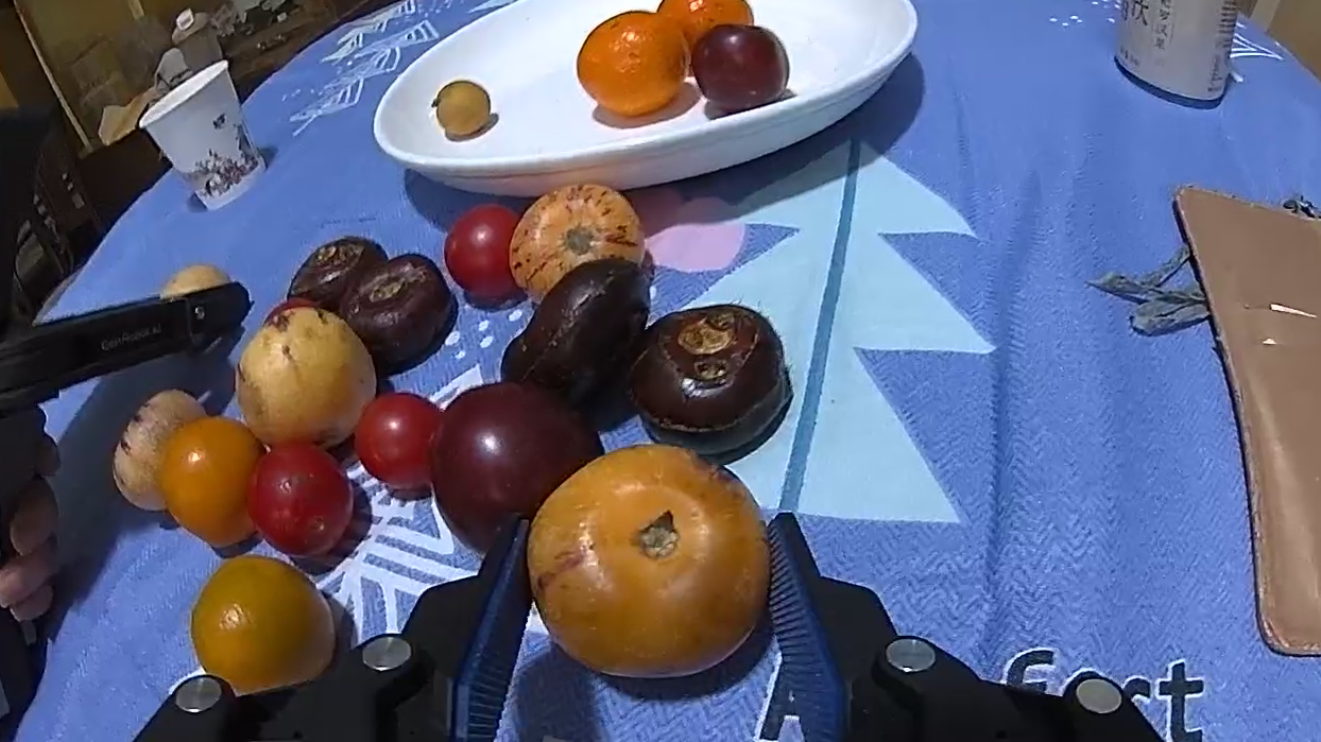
Looking through the camera, the small brown fruit near <463, 106> is about 0.278 m away.
A gripper closing on the big orange tomato-like fruit near <649, 561> needs an opening of about 0.041 m.
Of the big orange tomato-like fruit near <649, 561> and the dark plum near <739, 67>, the more remote from the camera is the dark plum.
